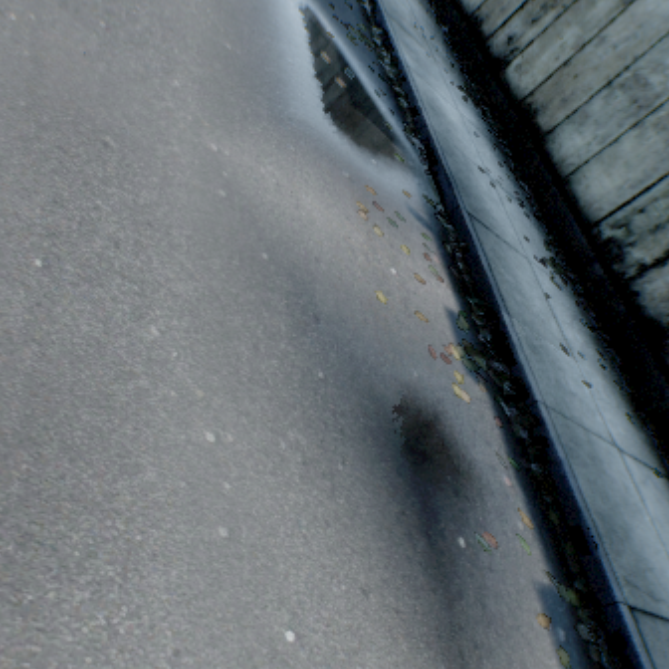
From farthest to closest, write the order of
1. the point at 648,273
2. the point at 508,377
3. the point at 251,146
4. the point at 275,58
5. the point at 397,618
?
the point at 648,273 → the point at 275,58 → the point at 508,377 → the point at 251,146 → the point at 397,618

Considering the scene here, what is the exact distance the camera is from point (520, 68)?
13.2 metres

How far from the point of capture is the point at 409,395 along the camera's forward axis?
491cm

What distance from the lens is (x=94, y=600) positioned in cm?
225

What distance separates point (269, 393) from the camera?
3.71m

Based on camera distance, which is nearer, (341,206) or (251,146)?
(251,146)

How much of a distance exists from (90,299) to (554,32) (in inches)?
486

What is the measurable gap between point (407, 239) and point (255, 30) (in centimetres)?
287

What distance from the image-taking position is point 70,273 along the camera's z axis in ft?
10.2

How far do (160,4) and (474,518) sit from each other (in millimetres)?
5084

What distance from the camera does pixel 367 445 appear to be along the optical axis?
163 inches

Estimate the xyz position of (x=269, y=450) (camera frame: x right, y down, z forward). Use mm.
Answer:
(-366, 641, 3423)

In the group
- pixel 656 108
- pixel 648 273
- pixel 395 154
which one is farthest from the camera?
pixel 656 108

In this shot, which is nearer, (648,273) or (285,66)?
(285,66)

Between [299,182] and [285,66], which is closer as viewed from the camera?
[299,182]

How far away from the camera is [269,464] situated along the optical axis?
11.0 feet

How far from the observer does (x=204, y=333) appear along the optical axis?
359 centimetres

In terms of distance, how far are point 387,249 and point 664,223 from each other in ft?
17.2

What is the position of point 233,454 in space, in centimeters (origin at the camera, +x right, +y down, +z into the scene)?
(-53, 63, 321)

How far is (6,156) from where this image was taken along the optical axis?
325 centimetres

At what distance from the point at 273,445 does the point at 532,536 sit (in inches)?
102

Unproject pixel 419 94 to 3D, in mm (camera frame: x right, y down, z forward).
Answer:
(1196, -3569, 10031)

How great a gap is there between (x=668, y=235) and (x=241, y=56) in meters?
6.37
